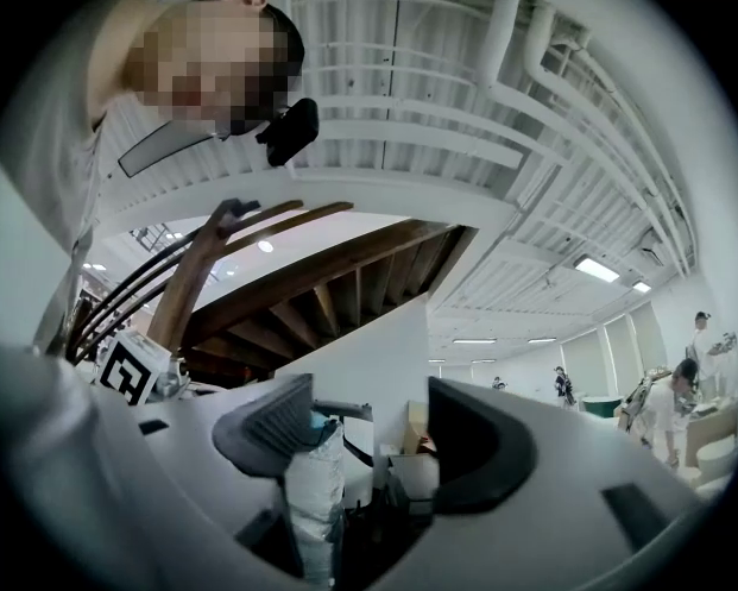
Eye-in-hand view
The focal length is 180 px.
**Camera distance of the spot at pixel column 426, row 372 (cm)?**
199.6 cm

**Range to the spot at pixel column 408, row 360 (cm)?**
202.4 cm

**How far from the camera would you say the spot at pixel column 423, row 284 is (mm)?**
2326 mm

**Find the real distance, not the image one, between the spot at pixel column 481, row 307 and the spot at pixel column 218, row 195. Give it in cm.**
388.9 cm

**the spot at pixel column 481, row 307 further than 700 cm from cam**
no

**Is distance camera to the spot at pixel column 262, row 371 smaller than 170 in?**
yes

